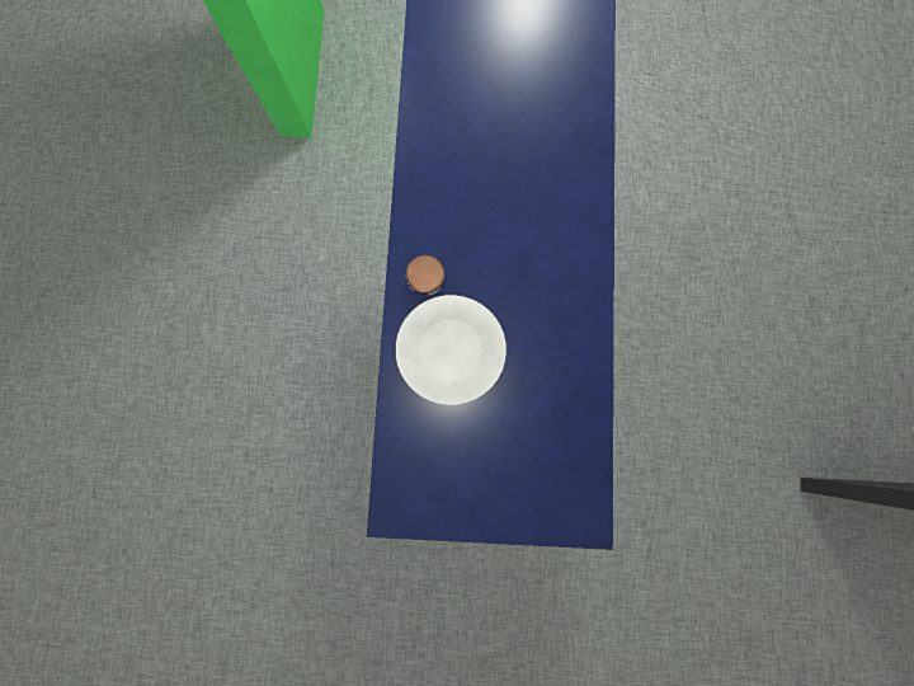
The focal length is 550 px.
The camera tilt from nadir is 9 deg.
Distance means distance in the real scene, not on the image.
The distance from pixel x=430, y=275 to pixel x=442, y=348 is 16 centimeters.
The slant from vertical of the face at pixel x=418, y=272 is 90 deg.
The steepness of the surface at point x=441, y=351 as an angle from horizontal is 0 deg.
